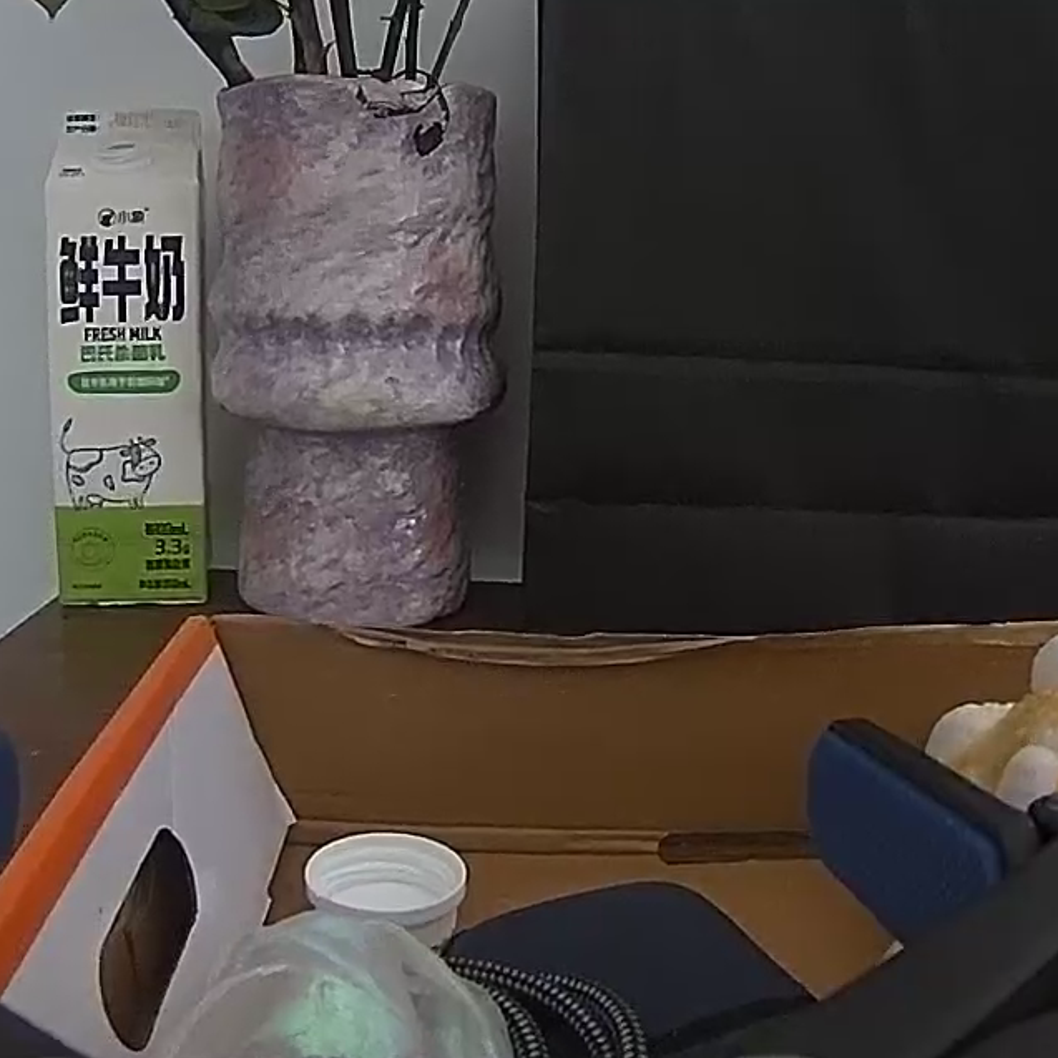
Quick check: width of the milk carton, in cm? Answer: 7.2 cm
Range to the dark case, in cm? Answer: 25.4 cm
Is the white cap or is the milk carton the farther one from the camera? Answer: the milk carton
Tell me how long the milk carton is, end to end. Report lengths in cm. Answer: 23.4 cm
